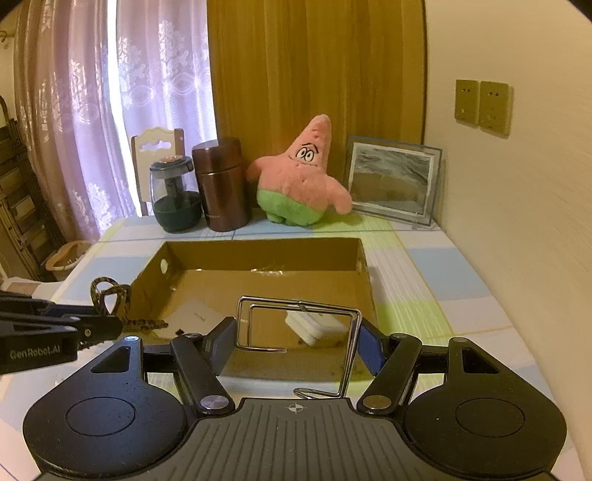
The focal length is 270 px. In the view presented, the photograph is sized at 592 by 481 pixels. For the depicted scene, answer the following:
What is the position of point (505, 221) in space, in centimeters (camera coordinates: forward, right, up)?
(34.4, 33.0, 5.4)

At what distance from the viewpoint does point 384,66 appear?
496 mm

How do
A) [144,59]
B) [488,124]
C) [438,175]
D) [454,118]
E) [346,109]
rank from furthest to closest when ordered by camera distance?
1. [144,59]
2. [346,109]
3. [438,175]
4. [454,118]
5. [488,124]

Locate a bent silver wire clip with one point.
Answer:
[296, 326]

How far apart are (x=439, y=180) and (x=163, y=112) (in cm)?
137.8

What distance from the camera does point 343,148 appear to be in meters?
0.608

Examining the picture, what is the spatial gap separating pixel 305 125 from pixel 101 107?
1.390 meters

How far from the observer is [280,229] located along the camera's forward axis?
58.5cm

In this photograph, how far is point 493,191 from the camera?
0.366 metres

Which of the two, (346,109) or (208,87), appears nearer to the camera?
(346,109)

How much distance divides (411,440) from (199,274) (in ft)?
1.527

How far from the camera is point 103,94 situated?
1.088 meters

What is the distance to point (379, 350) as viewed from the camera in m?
0.097

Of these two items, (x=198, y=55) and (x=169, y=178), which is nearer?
(x=169, y=178)

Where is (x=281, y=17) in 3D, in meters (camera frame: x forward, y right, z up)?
(0.430, -0.030, 0.511)

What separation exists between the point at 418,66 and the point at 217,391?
710 mm

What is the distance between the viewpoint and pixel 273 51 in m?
0.478

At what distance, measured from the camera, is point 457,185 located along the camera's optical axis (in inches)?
18.91
